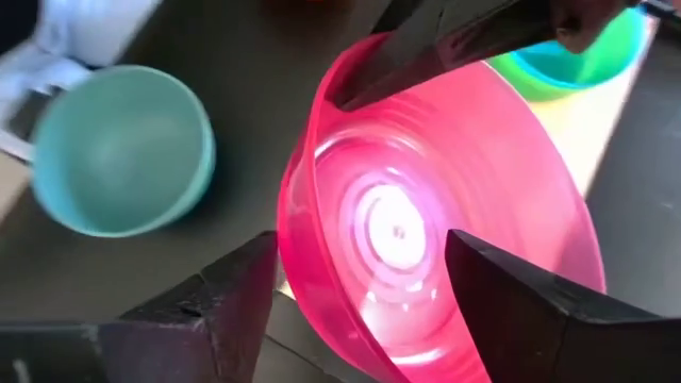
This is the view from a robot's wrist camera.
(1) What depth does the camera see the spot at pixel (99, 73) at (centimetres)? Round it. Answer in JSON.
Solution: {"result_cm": 30}
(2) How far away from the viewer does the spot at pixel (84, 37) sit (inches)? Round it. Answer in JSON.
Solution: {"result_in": 15}
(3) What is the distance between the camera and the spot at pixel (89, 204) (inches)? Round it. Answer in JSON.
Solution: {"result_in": 12}
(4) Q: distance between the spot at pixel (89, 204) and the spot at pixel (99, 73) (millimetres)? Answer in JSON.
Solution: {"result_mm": 117}
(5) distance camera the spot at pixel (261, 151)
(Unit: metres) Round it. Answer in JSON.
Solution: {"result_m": 0.36}
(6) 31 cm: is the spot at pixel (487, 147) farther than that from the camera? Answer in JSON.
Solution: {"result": false}
